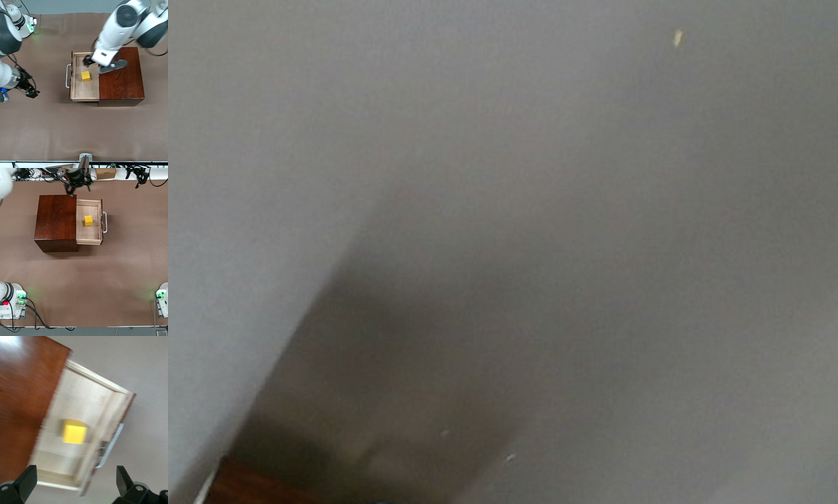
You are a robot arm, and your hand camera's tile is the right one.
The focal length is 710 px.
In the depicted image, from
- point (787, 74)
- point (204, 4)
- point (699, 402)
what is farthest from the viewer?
point (699, 402)

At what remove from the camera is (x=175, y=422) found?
501 millimetres

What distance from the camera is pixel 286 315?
0.484 metres

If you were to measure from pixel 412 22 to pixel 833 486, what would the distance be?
48.6cm

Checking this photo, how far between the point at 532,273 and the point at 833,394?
0.257 meters

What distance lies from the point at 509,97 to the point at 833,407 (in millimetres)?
347

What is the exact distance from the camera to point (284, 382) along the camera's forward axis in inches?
19.66

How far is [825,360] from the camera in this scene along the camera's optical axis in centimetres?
54.4

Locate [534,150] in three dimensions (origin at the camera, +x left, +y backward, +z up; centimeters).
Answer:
(-2.0, -46.7, 6.4)

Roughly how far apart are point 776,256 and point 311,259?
322mm

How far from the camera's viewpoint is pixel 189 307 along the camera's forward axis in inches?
18.65

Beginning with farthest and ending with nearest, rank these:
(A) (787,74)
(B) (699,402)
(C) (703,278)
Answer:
1. (B) (699,402)
2. (C) (703,278)
3. (A) (787,74)

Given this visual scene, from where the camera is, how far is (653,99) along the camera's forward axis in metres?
0.465

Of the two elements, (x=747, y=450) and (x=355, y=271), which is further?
(x=747, y=450)

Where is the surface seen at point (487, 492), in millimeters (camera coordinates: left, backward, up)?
(13, -551, -190)

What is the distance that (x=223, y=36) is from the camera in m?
0.422

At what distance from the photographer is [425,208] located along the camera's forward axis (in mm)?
470

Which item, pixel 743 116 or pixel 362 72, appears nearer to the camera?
pixel 362 72

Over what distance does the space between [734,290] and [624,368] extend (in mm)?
96

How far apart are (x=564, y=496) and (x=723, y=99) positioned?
317mm

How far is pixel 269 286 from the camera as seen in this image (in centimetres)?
47.6

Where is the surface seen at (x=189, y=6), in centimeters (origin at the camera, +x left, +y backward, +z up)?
(18.7, -41.4, 14.6)

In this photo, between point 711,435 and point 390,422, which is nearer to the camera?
point 390,422
